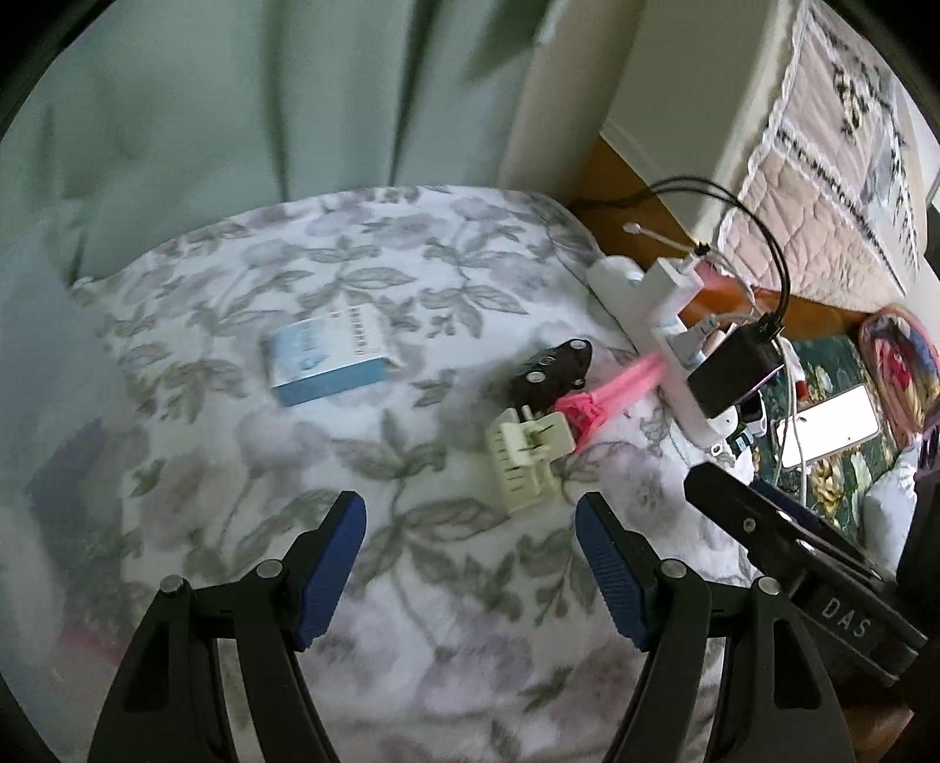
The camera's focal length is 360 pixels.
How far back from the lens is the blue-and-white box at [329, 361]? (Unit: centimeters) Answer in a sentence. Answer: The distance between the lens and the blue-and-white box at [329, 361] is 20.0 cm.
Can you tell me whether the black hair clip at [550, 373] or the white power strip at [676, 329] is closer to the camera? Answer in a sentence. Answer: Between the black hair clip at [550, 373] and the white power strip at [676, 329], the lens is nearest to the black hair clip.
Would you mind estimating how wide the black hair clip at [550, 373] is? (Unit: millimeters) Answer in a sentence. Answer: In reality, the black hair clip at [550, 373] is 31 mm wide.
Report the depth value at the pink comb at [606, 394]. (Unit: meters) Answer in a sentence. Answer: The range from the camera to the pink comb at [606, 394] is 0.224 m.
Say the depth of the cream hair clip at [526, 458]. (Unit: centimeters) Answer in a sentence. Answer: The cream hair clip at [526, 458] is at a depth of 17.2 cm.
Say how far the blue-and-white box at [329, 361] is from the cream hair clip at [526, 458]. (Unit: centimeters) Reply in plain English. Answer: Straight-line distance, the blue-and-white box at [329, 361] to the cream hair clip at [526, 458]: 12.4 cm.
